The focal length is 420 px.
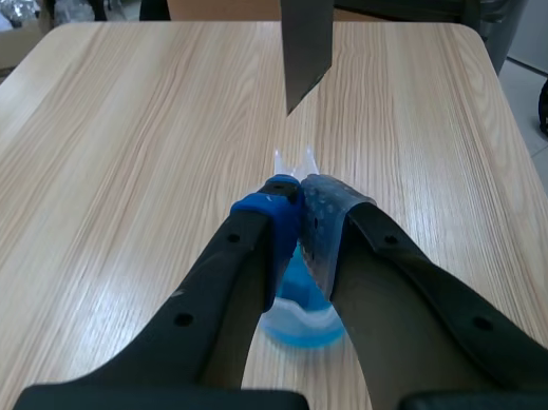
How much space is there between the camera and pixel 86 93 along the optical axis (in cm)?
49.5

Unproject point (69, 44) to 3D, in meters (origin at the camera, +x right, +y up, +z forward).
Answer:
(-0.293, 0.230, 0.577)

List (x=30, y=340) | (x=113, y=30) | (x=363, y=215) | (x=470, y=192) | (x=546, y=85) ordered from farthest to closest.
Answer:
(x=546, y=85) → (x=113, y=30) → (x=470, y=192) → (x=30, y=340) → (x=363, y=215)

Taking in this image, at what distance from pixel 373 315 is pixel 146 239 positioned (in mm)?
299

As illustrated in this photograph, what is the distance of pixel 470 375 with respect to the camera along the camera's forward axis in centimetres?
5.4

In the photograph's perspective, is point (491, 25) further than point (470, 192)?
Yes

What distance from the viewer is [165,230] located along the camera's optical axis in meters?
0.355

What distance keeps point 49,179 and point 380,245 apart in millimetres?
407

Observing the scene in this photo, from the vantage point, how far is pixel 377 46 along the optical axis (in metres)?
0.530

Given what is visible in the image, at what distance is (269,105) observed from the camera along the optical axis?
0.460m

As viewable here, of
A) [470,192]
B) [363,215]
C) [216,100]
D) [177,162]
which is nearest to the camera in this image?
[363,215]

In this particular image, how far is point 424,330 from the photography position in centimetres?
6.3

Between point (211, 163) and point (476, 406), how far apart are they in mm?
378

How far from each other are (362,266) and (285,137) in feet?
1.160

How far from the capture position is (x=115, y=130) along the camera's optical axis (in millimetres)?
447

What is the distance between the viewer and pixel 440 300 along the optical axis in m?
0.063

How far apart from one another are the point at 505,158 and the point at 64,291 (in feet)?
1.321

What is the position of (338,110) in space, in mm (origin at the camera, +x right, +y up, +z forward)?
(69, 103, 450)

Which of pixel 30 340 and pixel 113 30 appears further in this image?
pixel 113 30

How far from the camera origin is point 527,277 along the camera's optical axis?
312mm

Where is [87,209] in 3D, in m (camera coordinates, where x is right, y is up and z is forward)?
(-0.171, -0.004, 0.374)

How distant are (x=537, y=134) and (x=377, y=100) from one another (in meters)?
1.347
